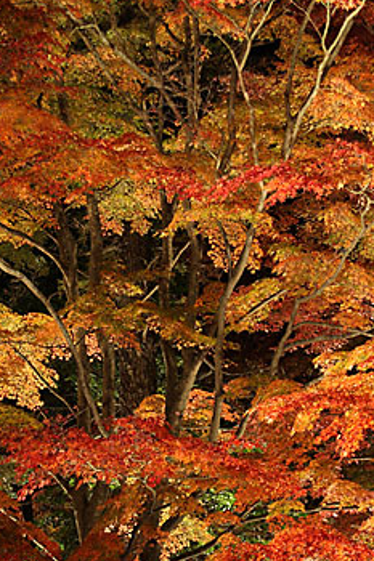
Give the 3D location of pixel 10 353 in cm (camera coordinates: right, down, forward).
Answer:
(-237, 98, 1209)

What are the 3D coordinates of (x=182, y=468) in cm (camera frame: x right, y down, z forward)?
(-5, 197, 930)

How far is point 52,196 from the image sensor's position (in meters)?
10.7

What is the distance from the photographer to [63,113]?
41.4 ft

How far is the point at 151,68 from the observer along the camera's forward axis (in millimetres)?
13178

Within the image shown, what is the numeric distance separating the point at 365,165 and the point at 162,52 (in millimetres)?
4483

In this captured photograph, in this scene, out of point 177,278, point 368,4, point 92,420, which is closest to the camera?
point 92,420

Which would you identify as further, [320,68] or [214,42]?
[214,42]

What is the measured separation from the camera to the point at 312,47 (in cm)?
1244

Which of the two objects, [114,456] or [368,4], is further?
[368,4]

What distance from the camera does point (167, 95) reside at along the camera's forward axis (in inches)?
478

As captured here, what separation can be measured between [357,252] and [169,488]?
178 inches

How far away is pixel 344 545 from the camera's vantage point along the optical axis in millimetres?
9383

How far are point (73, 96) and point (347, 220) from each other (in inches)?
155

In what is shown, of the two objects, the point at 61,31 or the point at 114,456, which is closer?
the point at 114,456

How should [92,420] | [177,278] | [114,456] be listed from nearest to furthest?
[114,456] < [92,420] < [177,278]

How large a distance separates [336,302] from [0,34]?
537cm

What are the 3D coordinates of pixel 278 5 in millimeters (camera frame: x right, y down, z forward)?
(1161, -3476, 12263)

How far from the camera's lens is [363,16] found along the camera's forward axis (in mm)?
14165

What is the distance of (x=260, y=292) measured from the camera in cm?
1130

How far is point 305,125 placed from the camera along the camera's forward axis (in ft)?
39.4

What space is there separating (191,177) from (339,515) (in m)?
7.83

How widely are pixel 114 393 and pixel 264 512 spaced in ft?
9.88
